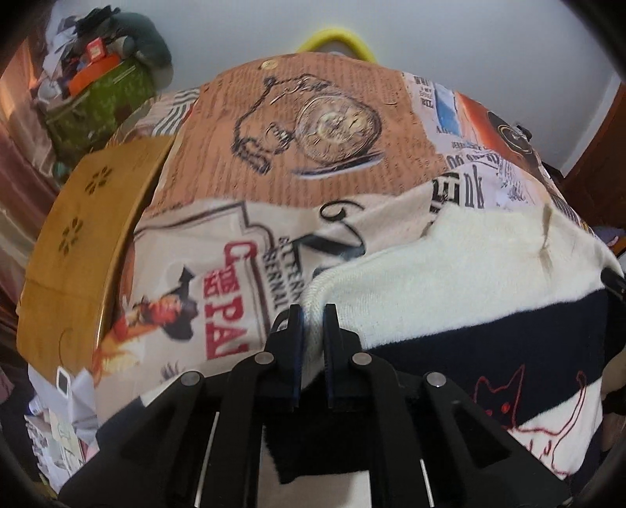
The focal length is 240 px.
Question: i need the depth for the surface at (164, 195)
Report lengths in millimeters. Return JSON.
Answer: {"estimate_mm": 272}

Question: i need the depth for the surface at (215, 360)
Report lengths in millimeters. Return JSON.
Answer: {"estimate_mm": 164}

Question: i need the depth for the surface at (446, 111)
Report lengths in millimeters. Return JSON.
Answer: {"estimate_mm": 371}

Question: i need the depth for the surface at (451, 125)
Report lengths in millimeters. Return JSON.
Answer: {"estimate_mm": 362}

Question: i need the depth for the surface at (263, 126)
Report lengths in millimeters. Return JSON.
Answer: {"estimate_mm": 327}

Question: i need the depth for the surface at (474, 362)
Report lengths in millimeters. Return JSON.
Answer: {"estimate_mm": 118}

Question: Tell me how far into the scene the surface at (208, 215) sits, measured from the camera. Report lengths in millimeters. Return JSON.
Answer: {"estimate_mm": 258}

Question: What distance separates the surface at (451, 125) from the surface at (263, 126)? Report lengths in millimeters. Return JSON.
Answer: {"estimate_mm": 349}

